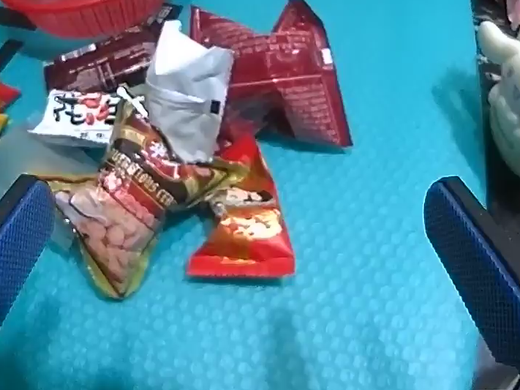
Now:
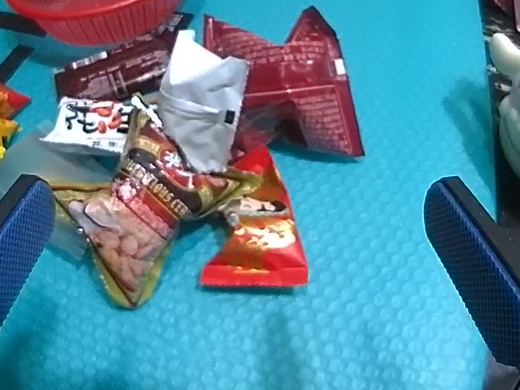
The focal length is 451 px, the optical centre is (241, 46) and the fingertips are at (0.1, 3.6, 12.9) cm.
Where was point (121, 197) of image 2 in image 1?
[106, 188]
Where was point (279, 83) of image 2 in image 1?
[265, 73]
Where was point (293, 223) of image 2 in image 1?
[279, 213]
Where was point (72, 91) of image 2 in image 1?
[61, 83]
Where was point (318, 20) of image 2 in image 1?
[305, 10]
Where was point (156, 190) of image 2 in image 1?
[142, 180]
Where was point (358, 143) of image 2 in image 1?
[345, 133]
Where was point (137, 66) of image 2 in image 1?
[126, 58]
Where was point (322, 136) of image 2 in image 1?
[310, 126]
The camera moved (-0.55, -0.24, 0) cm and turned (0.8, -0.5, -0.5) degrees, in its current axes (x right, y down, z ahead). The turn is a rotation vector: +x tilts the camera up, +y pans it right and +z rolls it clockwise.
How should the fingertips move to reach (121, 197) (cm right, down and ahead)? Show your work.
Match in image 1: (106, 188)
Lens distortion: large, but it mostly cancels out here
With the camera's turn undone = (106, 188) rotated by (-0.8, 0.5, 0.5) degrees = (108, 193)
Shift in x = 108 - 121 = -13 px
Pixels from centre = 108 - 241 = -133 px
Depth = (focal length * move right - pixels from centre * move ahead) / shift = (451 * (-0.55) - (-133) * 0) / (-13) = (-248.05 - 0) / (-13) = -248.05 / (-13) = 19.1 cm
Right of the camera ~ -5.4 cm
Down from the camera ~ 6.9 cm
Offset = (right, down, depth) - fingertips = (-5.4, 6.9, 19.1) - (0.1, 3.6, 12.9) = (-5.5, 3.3, 6.2) cm
Would the fingertips close on that exact spot? no
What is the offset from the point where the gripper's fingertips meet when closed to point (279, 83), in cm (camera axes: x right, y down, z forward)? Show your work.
Match in image 1: (265, 73)
Lens distortion: small
With the camera's turn undone = (265, 73) rotated by (-0.8, 0.5, 0.5) degrees = (269, 80)
Shift in x = 269 - 279 = -10 px
Pixels from centre = 269 - 241 = 28 px
Depth = (focal length * move right - pixels from centre * move ahead) / shift = (451 * (-0.55) - 28 * 0) / (-10) = (-248.05 - 0) / (-10) = -248.05 / (-10) = 24.8 cm
Right of the camera = (x - centre x) * depth / focal length = (279 - 241) * 24.8 / 451 = 2.1 cm
Down from the camera = (y - centre y) * depth / focal length = (83 - 46) * 24.8 / 451 = 2.0 cm
Offset = (right, down, depth) - fingertips = (2.1, 2.0, 24.8) - (0.1, 3.6, 12.9) = (2.0, -1.6, 11.9) cm
Would the fingertips close on that exact spot? no
